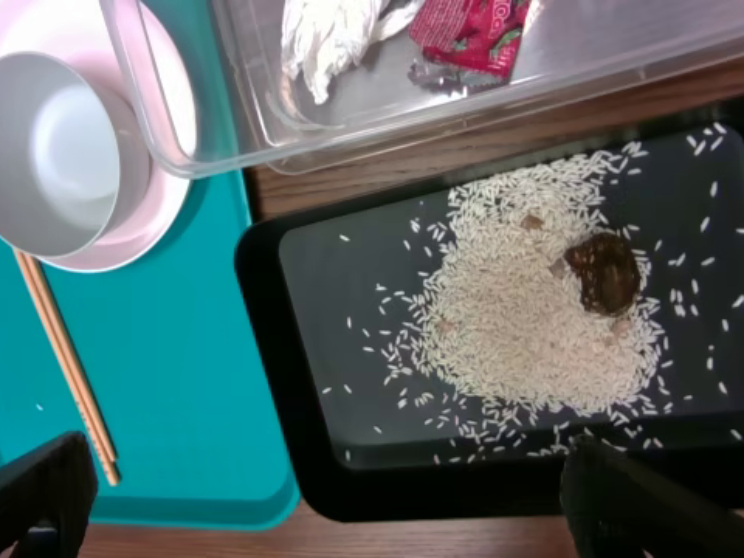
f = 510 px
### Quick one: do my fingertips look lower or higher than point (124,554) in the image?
Higher.

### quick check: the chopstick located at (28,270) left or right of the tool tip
left

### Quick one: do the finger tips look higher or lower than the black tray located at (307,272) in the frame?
Lower.

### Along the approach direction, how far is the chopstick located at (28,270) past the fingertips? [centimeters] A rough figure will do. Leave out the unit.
27

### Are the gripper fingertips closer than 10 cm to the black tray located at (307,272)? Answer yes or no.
No.

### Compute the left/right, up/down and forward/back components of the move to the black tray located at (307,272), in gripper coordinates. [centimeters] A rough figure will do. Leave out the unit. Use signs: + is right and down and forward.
(-1, 6, 22)

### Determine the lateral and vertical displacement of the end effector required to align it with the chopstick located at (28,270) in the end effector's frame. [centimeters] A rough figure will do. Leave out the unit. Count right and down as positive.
(-23, 8)

